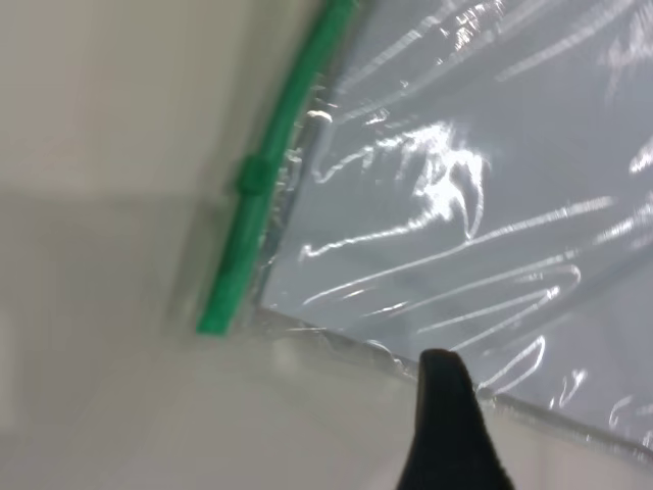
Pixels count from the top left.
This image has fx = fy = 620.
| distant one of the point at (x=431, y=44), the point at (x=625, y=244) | the point at (x=625, y=244) |
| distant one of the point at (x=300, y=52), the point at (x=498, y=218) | the point at (x=498, y=218) |
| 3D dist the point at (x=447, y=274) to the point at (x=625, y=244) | 3.5 inches |
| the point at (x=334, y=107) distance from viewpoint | 8.0 inches |
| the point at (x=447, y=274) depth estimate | 8.8 inches |
